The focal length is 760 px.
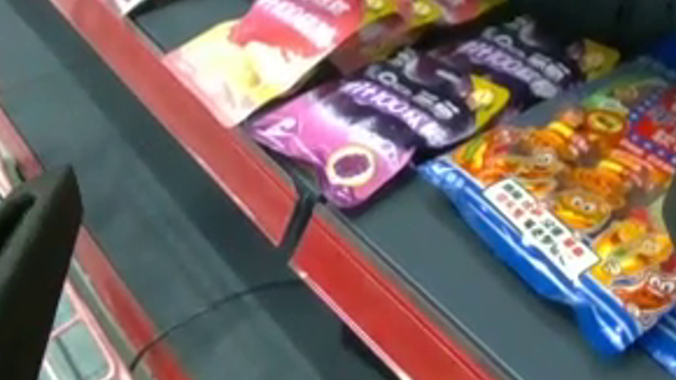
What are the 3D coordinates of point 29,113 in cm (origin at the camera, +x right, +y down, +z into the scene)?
(-48.2, -12.0, 120.3)

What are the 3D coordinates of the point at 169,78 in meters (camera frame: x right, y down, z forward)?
(-0.130, -0.086, 0.599)

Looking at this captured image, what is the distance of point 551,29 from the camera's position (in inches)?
25.93

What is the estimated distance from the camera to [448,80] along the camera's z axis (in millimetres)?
558

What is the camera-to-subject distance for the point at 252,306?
0.932 m

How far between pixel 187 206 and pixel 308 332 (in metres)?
0.266

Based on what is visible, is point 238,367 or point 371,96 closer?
point 371,96

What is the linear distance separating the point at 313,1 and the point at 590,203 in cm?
27.6

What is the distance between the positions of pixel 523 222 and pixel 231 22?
1.057 ft

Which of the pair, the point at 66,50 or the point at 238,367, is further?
the point at 66,50

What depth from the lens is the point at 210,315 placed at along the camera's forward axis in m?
0.925

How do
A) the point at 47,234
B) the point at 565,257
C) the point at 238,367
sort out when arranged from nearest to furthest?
the point at 47,234 < the point at 565,257 < the point at 238,367

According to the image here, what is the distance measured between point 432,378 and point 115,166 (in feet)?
2.609

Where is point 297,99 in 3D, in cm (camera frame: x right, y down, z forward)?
(-2.8, -6.3, 54.6)

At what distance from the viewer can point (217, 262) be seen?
3.214 ft

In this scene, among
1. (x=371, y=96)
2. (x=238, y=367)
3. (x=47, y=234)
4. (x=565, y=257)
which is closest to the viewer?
(x=47, y=234)

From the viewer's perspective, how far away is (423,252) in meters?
0.455

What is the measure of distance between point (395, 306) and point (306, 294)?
1.676 feet

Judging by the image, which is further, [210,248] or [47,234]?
[210,248]

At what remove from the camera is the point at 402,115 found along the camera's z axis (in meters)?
0.521

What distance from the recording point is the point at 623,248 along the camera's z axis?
409mm

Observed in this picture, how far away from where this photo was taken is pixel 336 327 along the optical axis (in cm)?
90.4

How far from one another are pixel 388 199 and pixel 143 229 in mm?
615
